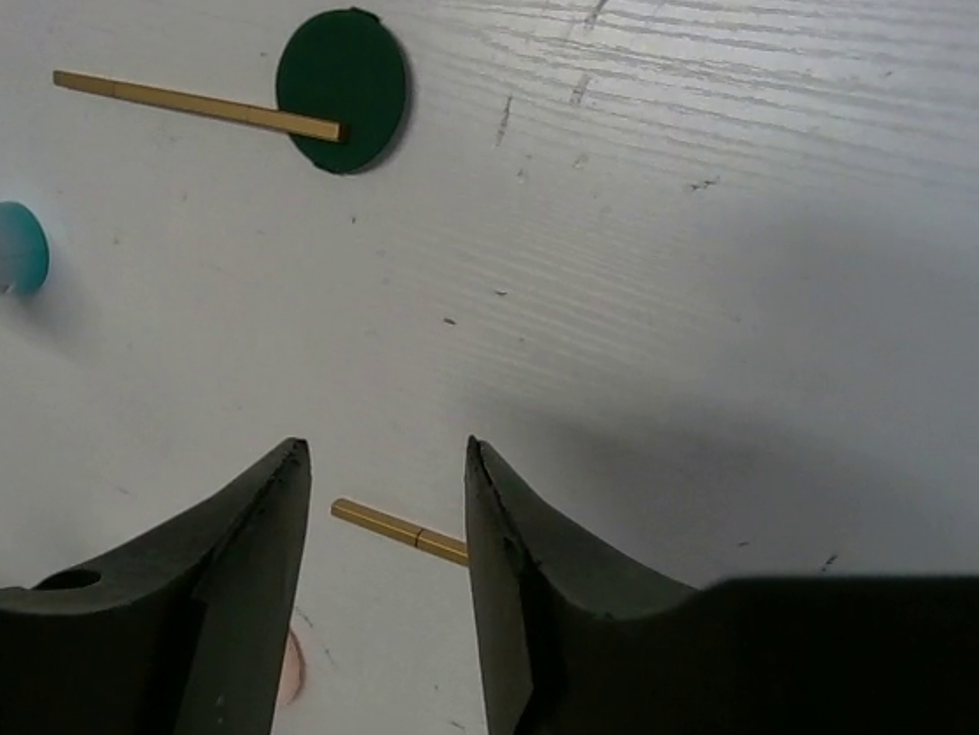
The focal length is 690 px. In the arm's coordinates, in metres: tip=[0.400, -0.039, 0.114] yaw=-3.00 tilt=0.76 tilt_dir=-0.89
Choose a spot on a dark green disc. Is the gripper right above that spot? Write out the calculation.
Dark green disc: at (342, 71)
Spot straight below the gripper: (527, 360)
Error right in the image ≈ -0.067 m
Error up in the image ≈ 0.096 m
Image right, in the arm's axes = (cos(yaw), sin(yaw)) = (cos(-3.00), sin(-3.00)) = (-0.990, -0.141)
Image up, in the arm's axes = (-sin(yaw), cos(yaw)) = (0.141, -0.990)
Move = error right × image right + error up × image up = -0.067 × (-0.990, -0.141) + 0.096 × (0.141, -0.990) = (0.080, -0.086) m
Target = tip + move = (0.400, -0.039) + (0.080, -0.086) = (0.480, -0.125) m
Length of the move = √(0.080² + (-0.086)²) = 0.117 m
Lined up (within 0.02 m)? 0.117 ≥ 0.02, so no
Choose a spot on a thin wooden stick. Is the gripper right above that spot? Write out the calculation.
Thin wooden stick: at (280, 120)
Spot straight below the gripper: (527, 360)
Error right in the image ≈ -0.090 m
Error up in the image ≈ 0.080 m
Image right, in the arm's axes = (cos(yaw), sin(yaw)) = (cos(-3.00), sin(-3.00)) = (-0.990, -0.141)
Image up, in the arm's axes = (-sin(yaw), cos(yaw)) = (0.141, -0.990)
Move = error right × image right + error up × image up = -0.090 × (-0.990, -0.141) + 0.080 × (0.141, -0.990) = (0.100, -0.067) m
Target = tip + move = (0.400, -0.039) + (0.100, -0.067) = (0.500, -0.106) m
Length of the move = √(0.100² + (-0.067)²) = 0.120 m
Lined up (within 0.02 m)? 0.120 ≥ 0.02, so no
